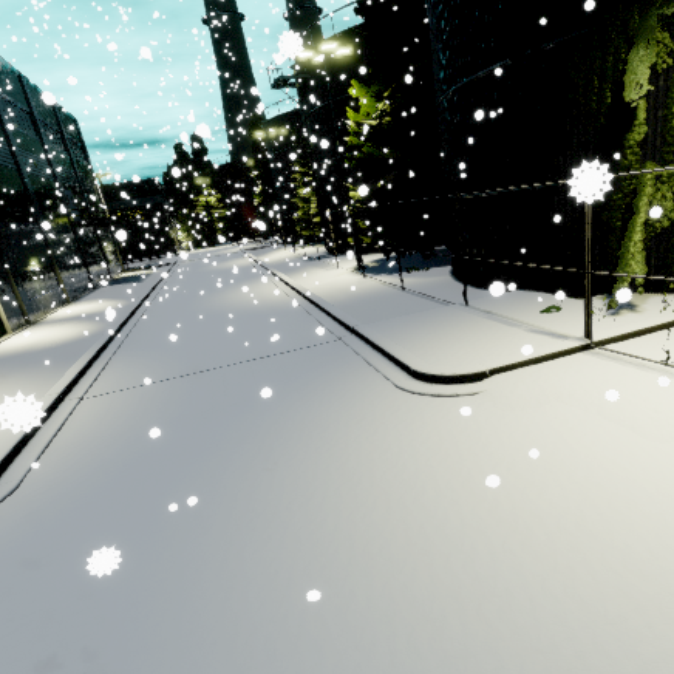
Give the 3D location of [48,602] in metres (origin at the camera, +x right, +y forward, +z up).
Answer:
(-3.03, 5.21, -2.82)

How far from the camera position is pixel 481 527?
4969 mm

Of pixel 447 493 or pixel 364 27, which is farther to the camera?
pixel 364 27

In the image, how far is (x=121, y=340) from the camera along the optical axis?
1854 cm

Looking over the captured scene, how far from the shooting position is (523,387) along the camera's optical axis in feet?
26.4

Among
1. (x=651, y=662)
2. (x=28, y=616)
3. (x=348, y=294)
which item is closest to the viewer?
(x=651, y=662)

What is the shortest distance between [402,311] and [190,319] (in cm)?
972

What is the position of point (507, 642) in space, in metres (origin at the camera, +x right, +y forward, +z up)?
(1.35, 3.58, -2.41)

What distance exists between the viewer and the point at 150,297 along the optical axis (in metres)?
30.2

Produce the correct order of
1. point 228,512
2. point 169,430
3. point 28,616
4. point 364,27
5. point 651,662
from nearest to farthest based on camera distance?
point 651,662 → point 28,616 → point 228,512 → point 169,430 → point 364,27

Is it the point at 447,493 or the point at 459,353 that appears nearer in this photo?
the point at 447,493

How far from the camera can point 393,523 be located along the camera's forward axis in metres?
5.35

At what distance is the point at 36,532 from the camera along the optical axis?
668 centimetres

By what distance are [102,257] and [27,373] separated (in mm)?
34872

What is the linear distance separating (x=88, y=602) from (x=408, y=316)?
34.0 feet

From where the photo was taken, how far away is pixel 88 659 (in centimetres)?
431

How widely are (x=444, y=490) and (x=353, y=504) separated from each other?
44.3 inches

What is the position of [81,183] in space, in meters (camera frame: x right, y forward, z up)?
(-22.55, 47.67, 13.35)

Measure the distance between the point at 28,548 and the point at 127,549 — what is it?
149cm

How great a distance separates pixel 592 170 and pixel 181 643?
4766mm

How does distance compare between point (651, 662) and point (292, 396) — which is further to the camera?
point (292, 396)

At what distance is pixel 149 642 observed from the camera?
14.3 feet

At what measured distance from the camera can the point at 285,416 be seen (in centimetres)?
899
